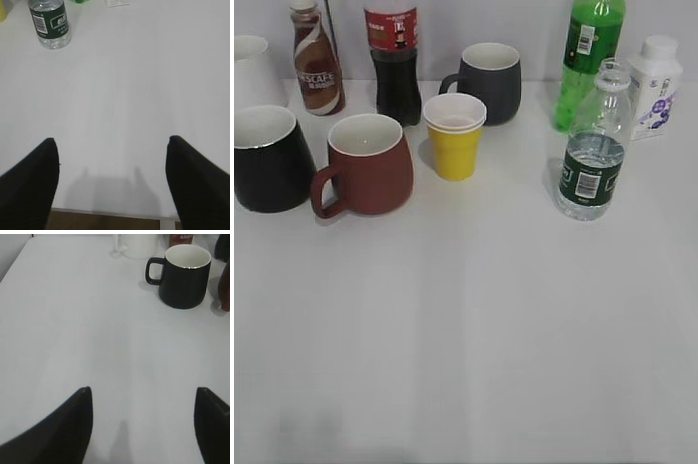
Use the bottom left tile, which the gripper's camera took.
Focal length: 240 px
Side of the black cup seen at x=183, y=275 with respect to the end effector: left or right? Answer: Right, no doubt.
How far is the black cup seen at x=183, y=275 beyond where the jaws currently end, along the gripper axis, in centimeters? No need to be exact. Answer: It's 31 centimeters.
